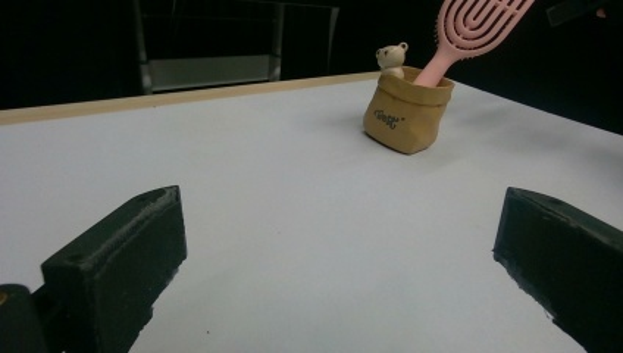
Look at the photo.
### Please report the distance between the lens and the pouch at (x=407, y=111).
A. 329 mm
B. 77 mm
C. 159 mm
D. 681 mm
A

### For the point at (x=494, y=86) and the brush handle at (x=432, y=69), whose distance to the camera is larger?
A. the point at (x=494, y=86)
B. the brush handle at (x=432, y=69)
A

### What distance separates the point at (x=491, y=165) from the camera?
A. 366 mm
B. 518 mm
A

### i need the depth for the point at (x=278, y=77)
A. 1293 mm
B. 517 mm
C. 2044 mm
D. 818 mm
C

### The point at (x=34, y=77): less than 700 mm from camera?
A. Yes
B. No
B

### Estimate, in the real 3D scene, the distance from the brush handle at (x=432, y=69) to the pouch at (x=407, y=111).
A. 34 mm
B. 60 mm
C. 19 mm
B

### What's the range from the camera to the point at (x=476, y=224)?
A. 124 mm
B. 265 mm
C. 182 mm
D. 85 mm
B

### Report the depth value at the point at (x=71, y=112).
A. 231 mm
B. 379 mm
B

